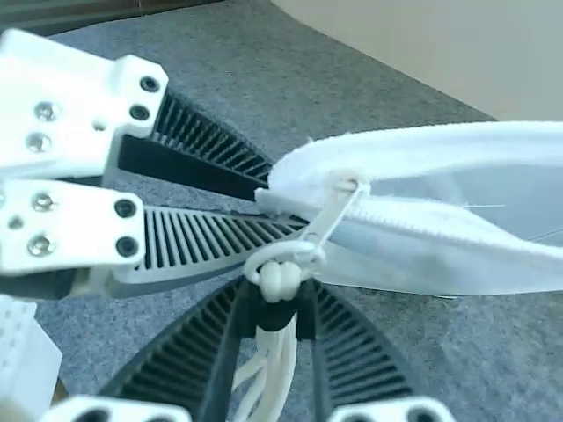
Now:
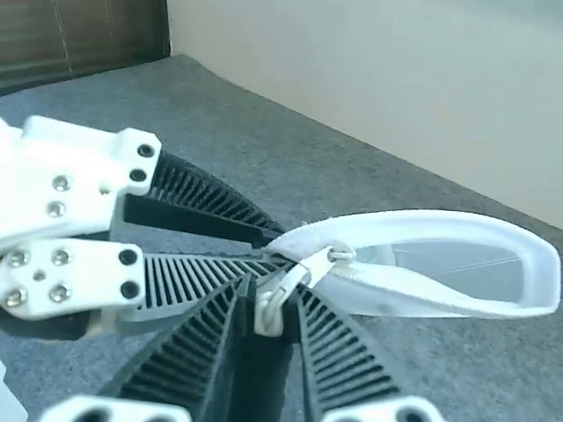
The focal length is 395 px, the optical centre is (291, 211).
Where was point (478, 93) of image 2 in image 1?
out of view
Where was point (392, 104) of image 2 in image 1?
[500, 52]
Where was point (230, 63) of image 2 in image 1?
[307, 2]
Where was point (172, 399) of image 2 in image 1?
on the gripper
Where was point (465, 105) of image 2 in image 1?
out of view
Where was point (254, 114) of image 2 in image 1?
[330, 61]
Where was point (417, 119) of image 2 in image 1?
[529, 72]
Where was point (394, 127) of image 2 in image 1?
[498, 81]
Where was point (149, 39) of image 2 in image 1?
out of view
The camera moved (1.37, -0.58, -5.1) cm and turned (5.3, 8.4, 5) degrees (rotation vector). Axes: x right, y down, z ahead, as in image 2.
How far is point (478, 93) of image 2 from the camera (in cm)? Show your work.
In image 1: out of view, so can't triangulate
Depth by eye ≈ 49.0 cm
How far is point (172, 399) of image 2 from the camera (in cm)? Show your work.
In image 1: it moves with the camera, so can't triangulate
Depth by eye ≈ 8.0 cm
